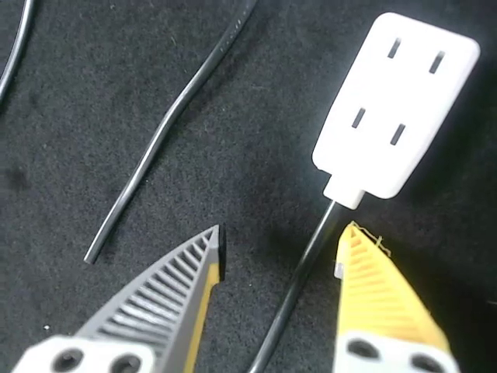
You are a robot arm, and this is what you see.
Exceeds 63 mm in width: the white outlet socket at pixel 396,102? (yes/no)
no
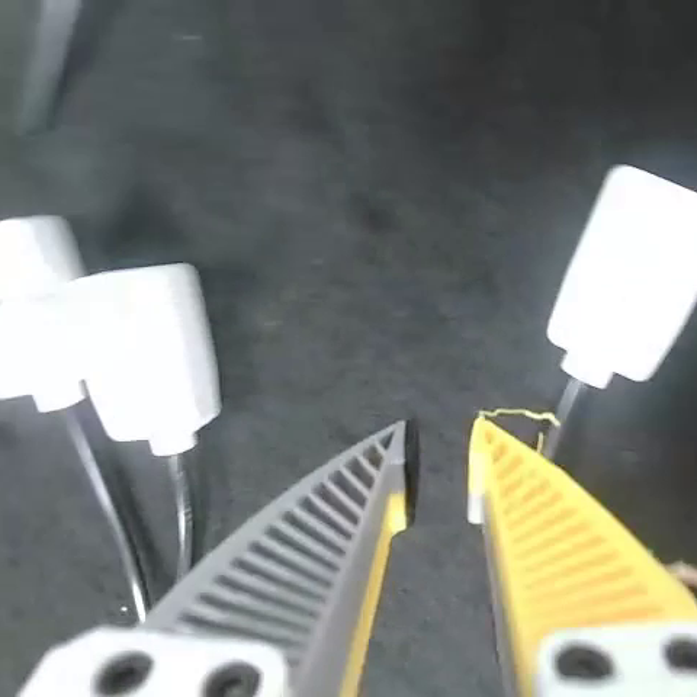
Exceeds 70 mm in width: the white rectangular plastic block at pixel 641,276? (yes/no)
no
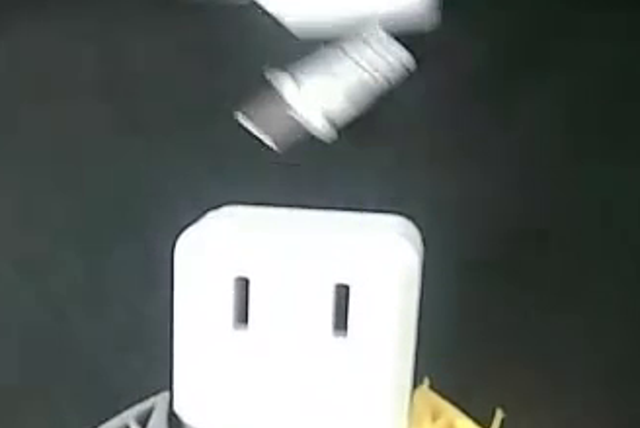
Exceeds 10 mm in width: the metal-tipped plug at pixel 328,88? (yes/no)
yes
